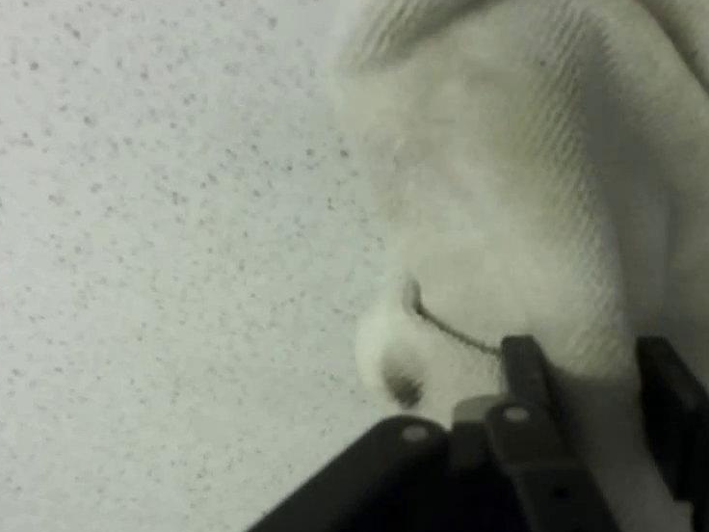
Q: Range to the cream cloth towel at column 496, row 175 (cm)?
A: Approx. 16.3 centimeters
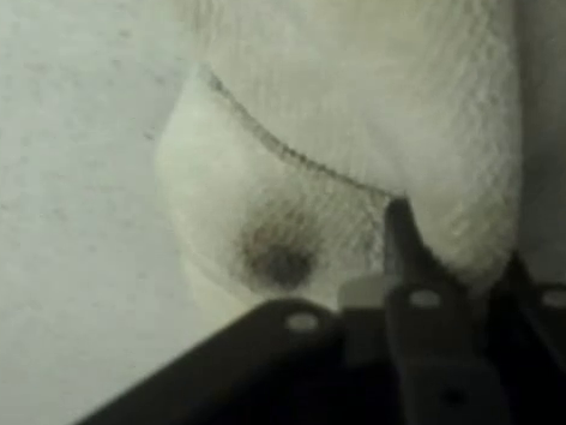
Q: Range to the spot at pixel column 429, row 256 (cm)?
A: Approx. 14.7 centimeters
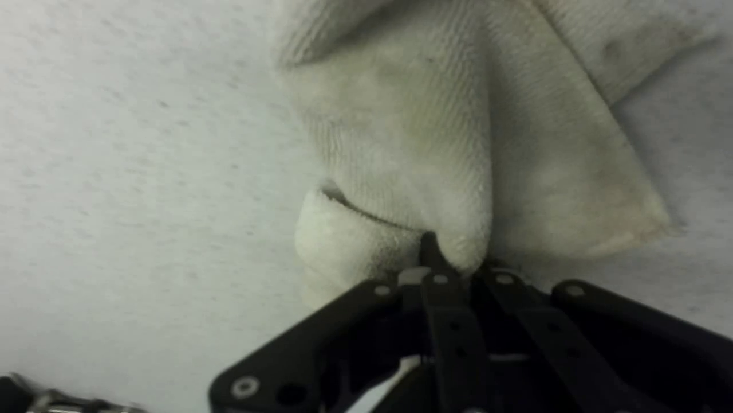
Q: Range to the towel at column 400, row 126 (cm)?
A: Approx. 14.2 centimeters
